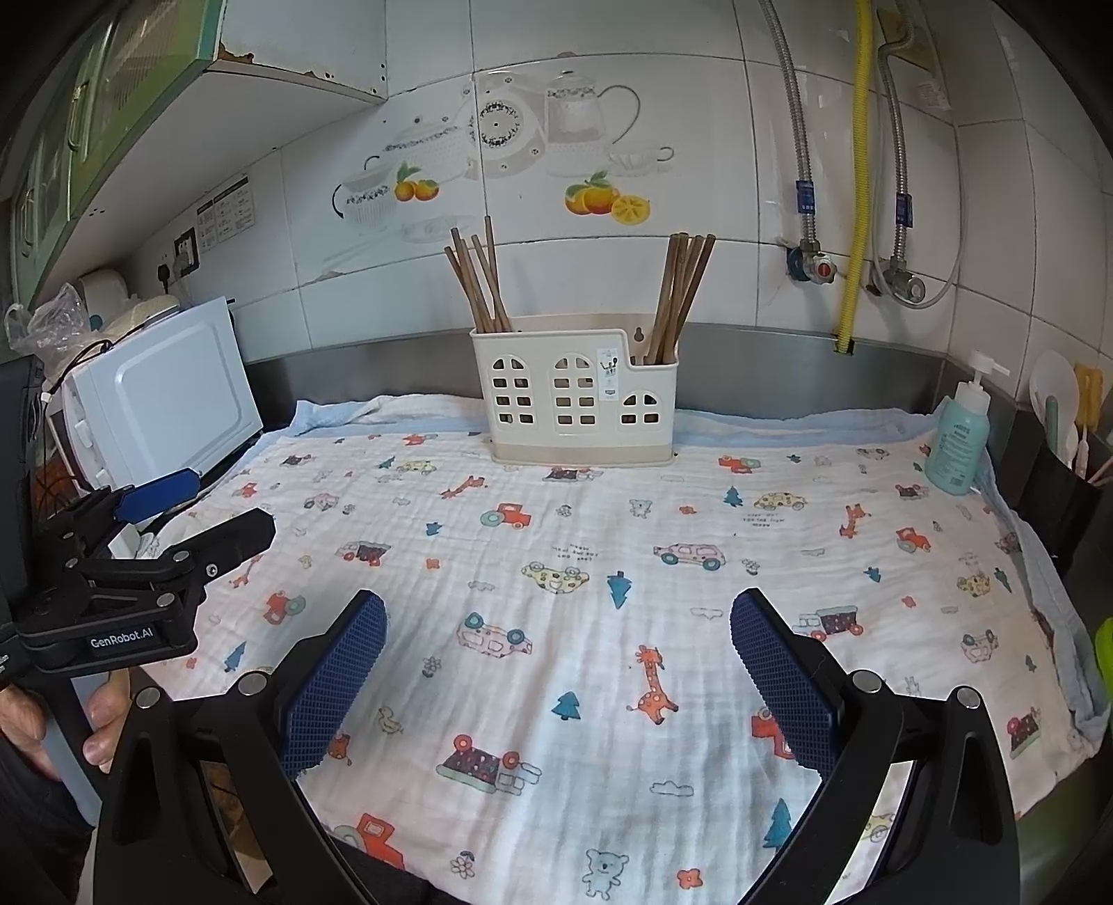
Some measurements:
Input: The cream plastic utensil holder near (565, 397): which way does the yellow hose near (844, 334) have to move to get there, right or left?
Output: left
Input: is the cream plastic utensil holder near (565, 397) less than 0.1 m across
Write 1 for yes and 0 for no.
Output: 0
